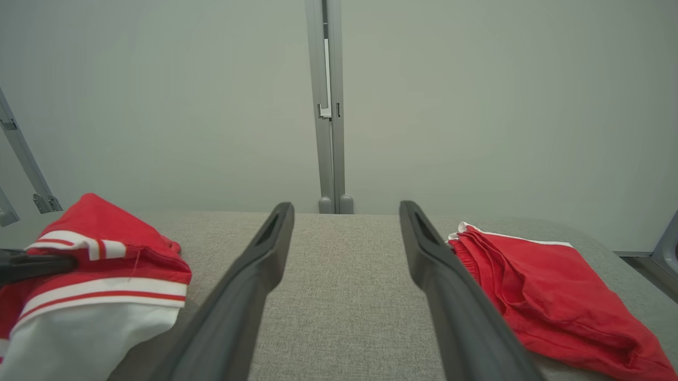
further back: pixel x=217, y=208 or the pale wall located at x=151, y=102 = Pixel x=217, y=208
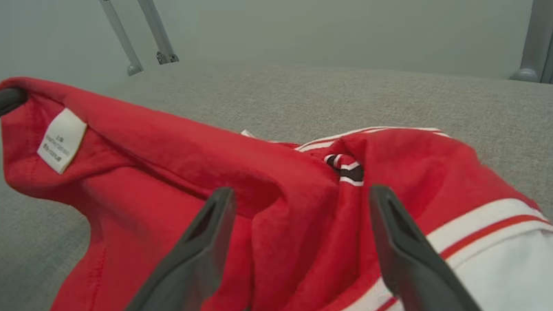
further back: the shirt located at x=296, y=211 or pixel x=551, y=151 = Pixel x=551, y=151
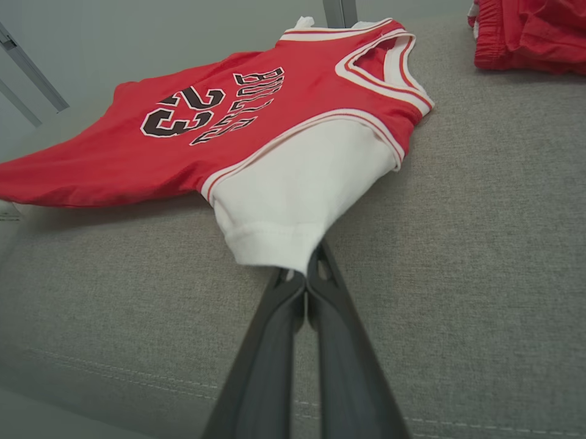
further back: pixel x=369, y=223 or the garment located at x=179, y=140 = The garment located at x=179, y=140
